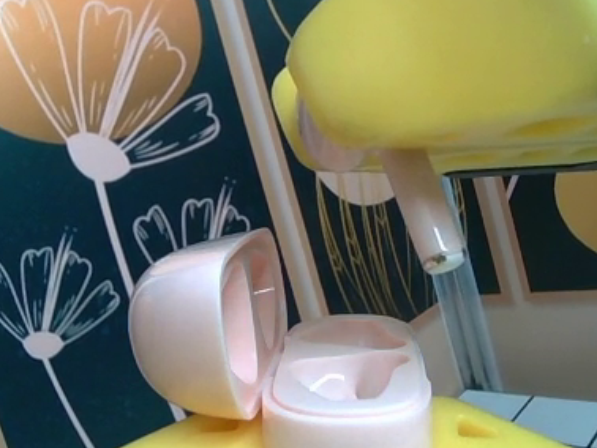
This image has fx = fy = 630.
Looking at the spot at <394, 147> and the spot at <161, 399>, the one further back is the spot at <161, 399>.
The camera is separated from the spot at <523, 0> by 65 mm.
From where the picture was taken, the spot at <512, 445> is about 73 mm away.
Seen from the camera, the spot at <81, 426> lies at a depth of 515 mm.
The depth at the spot at <289, 376> is 76 mm.
